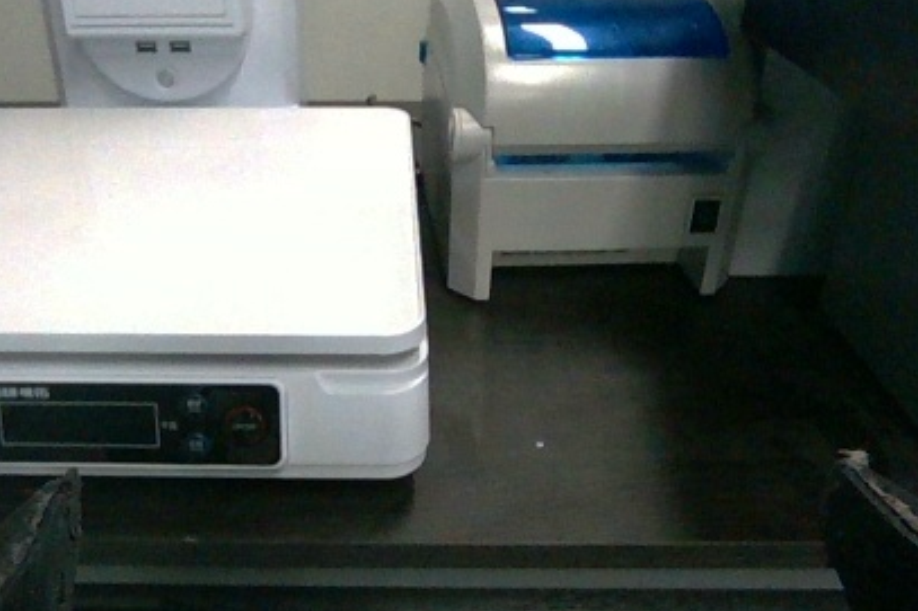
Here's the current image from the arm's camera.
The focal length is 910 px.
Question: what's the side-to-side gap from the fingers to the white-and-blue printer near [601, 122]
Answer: Right: 11.8 cm

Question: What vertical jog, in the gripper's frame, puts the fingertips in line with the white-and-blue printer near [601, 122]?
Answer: Down: 9.7 cm

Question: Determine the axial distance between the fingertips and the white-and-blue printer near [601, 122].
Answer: ~40.9 cm

